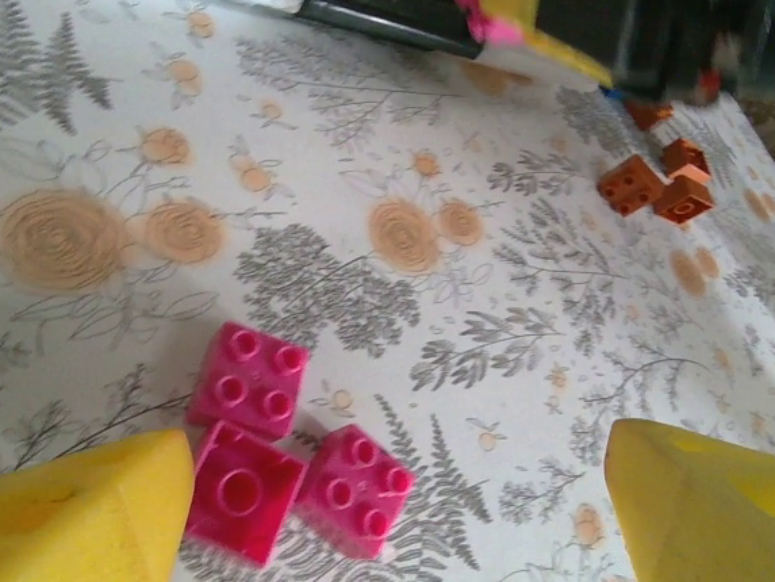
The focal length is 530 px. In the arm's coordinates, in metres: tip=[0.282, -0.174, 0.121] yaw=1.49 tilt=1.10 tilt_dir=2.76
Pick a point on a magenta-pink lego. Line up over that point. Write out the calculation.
Magenta-pink lego: at (246, 389)
Where the gripper would land: (253, 507)
Error right in the image ≈ -0.008 m
Error up in the image ≈ 0.033 m
Image right, in the arm's axes = (cos(yaw), sin(yaw)) = (cos(1.49), sin(1.49)) = (0.081, 0.997)
Image up, in the arm's axes = (-sin(yaw), cos(yaw)) = (-0.997, 0.081)
Move = error right · image right + error up · image up = -0.008 · (0.081, 0.997) + 0.033 · (-0.997, 0.081) = (-0.034, -0.005) m
Target = tip + move = (0.282, -0.174) + (-0.034, -0.005) = (0.248, -0.179) m
Length of the move = √((-0.034)² + (-0.005)²) = 0.034 m
Lined up already (within 0.02 m)? 0.034 ≥ 0.02, so no
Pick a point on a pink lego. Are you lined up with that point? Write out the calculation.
Pink lego: at (246, 481)
Where the gripper would land: (253, 507)
Error right in the image ≈ -0.003 m
Error up in the image ≈ 0.007 m
Image right, in the arm's axes = (cos(yaw), sin(yaw)) = (cos(1.49), sin(1.49)) = (0.081, 0.997)
Image up, in the arm's axes = (-sin(yaw), cos(yaw)) = (-0.997, 0.081)
Move = error right · image right + error up · image up = -0.003 · (0.081, 0.997) + 0.007 · (-0.997, 0.081) = (-0.007, -0.002) m
Target = tip + move = (0.282, -0.174) + (-0.007, -0.002) = (0.275, -0.176) m
Length of the move = √((-0.007)² + (-0.002)²) = 0.007 m
Lined up (within 0.02 m)? 0.007 < 0.02, so yes
